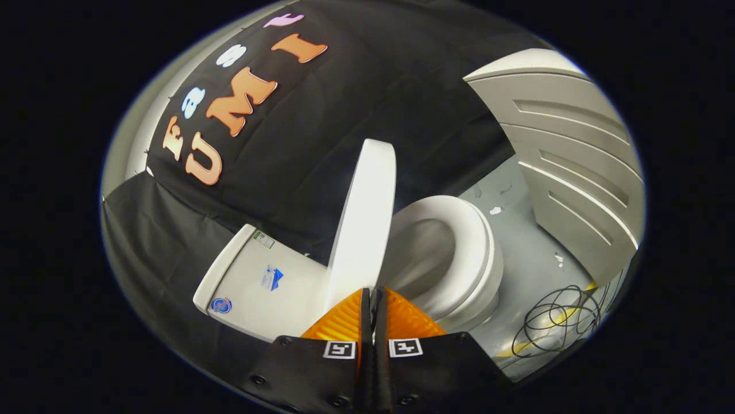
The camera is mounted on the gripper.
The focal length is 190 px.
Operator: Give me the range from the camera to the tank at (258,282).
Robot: 40.0 cm.
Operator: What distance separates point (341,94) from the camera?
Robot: Estimated at 69.7 cm.
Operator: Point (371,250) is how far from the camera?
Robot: I'd estimate 14.3 cm.
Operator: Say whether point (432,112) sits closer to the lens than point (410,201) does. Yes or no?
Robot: yes
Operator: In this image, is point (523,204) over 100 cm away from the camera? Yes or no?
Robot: no
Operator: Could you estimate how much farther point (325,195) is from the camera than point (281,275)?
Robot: Point (325,195) sits 54.4 cm further back.
